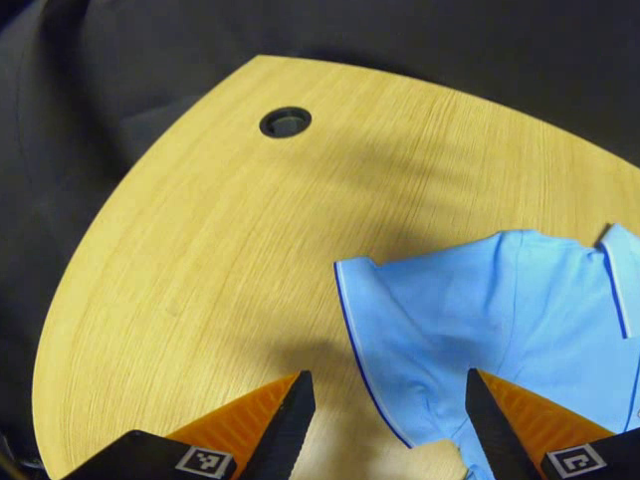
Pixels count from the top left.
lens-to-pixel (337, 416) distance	182 mm
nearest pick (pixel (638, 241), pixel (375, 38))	Pixel (638, 241)
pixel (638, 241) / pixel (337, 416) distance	333 mm
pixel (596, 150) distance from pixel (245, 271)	416 mm
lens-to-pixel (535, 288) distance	203 mm
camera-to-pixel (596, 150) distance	264 mm
